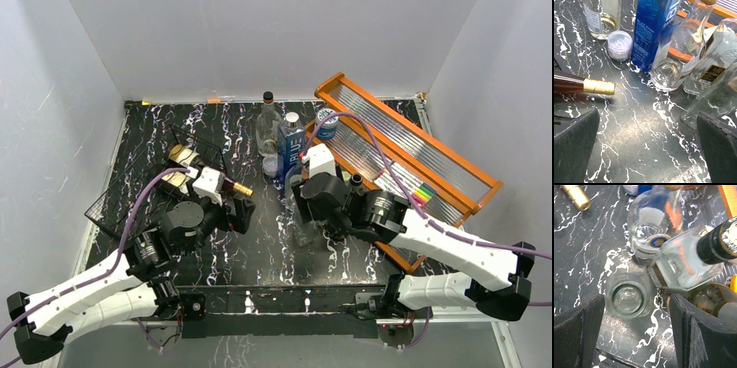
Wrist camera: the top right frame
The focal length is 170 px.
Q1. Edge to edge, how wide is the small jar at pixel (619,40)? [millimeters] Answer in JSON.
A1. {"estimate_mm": 58}

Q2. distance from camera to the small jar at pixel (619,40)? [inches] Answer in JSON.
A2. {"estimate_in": 15.8}

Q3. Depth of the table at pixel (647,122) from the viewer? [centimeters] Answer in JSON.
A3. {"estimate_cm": 38.3}

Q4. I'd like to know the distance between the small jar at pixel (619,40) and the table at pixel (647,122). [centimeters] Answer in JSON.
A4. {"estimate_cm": 20.9}

